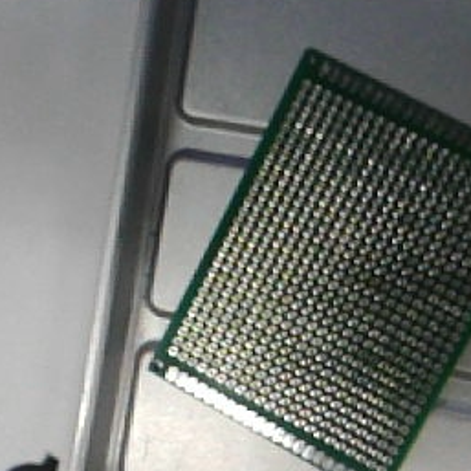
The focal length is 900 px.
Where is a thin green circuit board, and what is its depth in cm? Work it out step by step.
Position in the image: (376, 226)
Edge pixels: (270, 438), (434, 111)
Size in pixels = √((434 − 270)² + (438 − 111)²) = 366 px
Actual size ≈ 8.0 cm
Depth = focal length × actual size ÷ size in pixels = 900 × 8.0 ÷ 366 = 19.7 cm
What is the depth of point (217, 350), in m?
0.204
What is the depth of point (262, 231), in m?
0.200
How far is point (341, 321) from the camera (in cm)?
19.7
